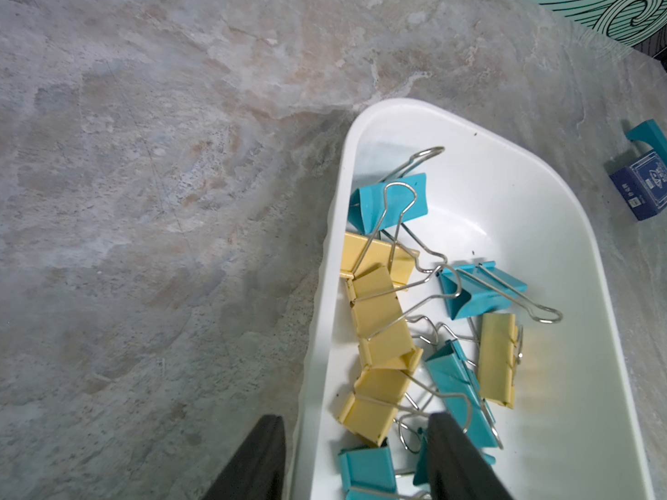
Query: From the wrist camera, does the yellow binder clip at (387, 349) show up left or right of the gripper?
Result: right
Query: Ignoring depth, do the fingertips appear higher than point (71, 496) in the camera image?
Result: yes
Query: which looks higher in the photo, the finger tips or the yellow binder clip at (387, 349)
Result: the yellow binder clip at (387, 349)
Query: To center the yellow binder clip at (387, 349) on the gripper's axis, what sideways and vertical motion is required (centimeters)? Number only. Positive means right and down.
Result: (2, 2)
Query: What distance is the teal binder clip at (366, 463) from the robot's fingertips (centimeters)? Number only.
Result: 6
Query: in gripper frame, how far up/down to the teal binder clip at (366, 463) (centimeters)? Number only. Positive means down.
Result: 6
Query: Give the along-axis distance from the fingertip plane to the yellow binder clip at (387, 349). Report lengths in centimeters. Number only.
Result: 6
